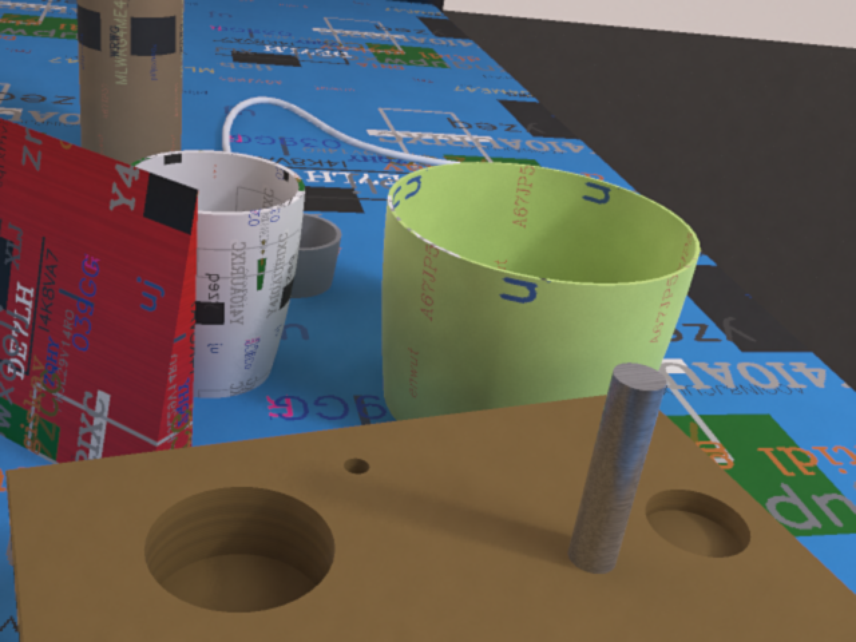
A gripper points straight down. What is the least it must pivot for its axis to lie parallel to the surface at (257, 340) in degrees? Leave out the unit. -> 8
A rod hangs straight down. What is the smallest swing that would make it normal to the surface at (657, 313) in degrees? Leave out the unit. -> 87
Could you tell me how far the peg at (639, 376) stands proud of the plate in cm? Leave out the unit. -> 4.7
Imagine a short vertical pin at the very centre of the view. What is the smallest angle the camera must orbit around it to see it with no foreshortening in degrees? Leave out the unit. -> 27
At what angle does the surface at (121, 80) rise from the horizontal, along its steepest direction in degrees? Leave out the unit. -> 90
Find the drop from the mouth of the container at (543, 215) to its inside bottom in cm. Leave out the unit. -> 6.8
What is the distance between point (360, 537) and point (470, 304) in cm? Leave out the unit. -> 10.8
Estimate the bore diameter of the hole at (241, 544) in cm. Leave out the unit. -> 3.9
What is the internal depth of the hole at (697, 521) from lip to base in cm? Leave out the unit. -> 0.7
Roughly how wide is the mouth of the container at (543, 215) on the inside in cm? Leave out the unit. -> 10.5
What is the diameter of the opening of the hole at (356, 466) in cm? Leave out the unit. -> 0.6
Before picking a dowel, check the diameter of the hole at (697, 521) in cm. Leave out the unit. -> 2.5
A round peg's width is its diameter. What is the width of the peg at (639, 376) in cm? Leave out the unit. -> 1.1
